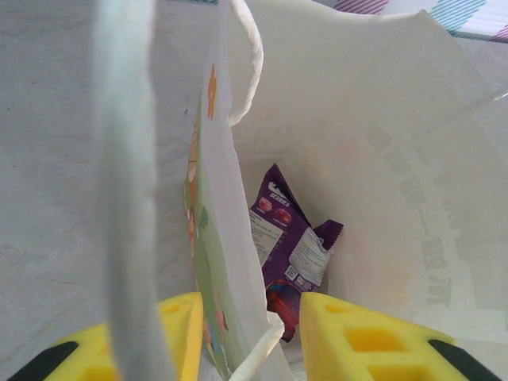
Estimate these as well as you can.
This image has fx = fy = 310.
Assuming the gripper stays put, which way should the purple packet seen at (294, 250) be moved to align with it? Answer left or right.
left
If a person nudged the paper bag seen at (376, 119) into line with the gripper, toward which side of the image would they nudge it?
left
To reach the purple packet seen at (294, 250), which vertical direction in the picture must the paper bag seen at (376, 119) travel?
down
